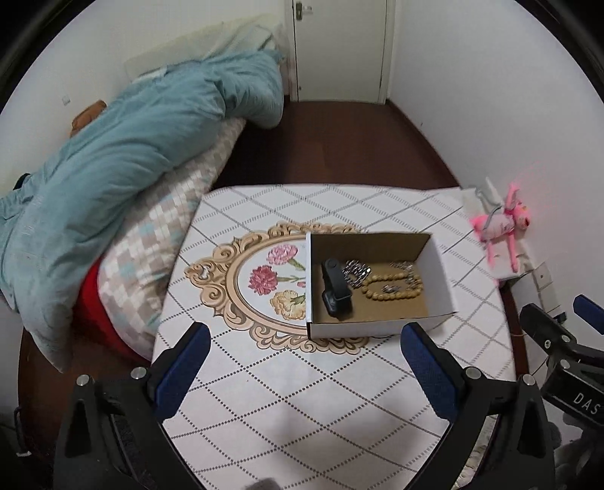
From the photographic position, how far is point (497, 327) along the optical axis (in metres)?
0.272

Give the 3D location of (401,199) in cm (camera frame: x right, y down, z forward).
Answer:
(19.6, -11.4, 43.1)

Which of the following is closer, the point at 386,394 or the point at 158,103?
the point at 386,394

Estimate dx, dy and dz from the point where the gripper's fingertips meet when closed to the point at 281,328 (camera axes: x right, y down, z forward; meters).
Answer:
(-0.030, 0.062, 0.170)

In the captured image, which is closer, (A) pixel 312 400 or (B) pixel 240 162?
(A) pixel 312 400

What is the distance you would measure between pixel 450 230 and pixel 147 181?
0.609 m

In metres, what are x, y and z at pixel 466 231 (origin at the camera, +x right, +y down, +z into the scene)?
(0.327, -0.050, 0.383)

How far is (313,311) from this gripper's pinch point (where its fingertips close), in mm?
183

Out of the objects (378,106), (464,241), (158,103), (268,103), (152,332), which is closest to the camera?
(152,332)

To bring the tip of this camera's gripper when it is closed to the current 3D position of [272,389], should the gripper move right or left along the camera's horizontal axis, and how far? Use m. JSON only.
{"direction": "left", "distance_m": 0.039}

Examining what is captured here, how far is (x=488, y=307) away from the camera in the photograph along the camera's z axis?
29.4 cm

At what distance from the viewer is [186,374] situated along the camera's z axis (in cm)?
7.9

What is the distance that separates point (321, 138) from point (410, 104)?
0.836 meters

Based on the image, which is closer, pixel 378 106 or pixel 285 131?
pixel 285 131

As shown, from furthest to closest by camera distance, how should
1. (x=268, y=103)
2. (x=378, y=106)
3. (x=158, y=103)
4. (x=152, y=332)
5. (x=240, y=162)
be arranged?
1. (x=378, y=106)
2. (x=240, y=162)
3. (x=268, y=103)
4. (x=158, y=103)
5. (x=152, y=332)

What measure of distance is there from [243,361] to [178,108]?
54.4cm

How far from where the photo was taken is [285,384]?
258 mm

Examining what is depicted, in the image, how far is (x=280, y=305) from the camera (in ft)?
1.043

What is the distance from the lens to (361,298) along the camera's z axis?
319 millimetres

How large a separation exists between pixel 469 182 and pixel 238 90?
3.705 feet

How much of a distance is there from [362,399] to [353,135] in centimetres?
159.5

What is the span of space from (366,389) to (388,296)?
134 millimetres

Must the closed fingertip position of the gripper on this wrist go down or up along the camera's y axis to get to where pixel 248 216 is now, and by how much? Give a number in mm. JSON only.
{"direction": "up", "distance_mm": 107}

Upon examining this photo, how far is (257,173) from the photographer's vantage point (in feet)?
3.964

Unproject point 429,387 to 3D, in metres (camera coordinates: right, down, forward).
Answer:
(0.052, 0.055, 0.075)

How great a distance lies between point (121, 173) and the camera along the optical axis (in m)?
0.305

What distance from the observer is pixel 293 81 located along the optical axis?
1.700m
